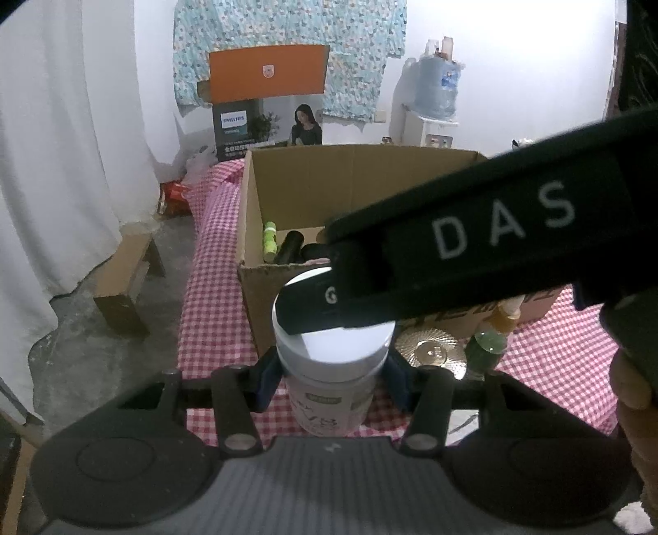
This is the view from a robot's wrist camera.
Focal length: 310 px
Relative to the camera, the point at (478,332) sits at a depth of 0.219 m.
The estimated depth of the point at (539,91) from the camera is 1.675 m.
The camera is separated from the point at (86,293) by 0.929 m.
Of the point at (196,130) and the point at (140,119), the one sitting further away is the point at (196,130).
The real-world distance between the point at (234,103) and the point at (196,130) is approximately 0.805 m.
The point at (234,103) is at a depth of 1.003 m.
The point at (466,100) appears at a camera distance of 1.732 m.
